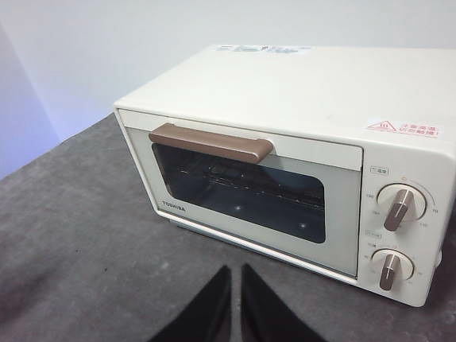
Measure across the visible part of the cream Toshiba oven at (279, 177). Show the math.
Real size ≈ 26.5 cm
Edge pixels: (263, 253), (308, 47)
Apparent size = √((308 - 263)² + (253 - 47)²) = 211 px
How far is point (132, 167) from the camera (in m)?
0.707
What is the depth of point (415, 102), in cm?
30.3
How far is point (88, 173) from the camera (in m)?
0.714
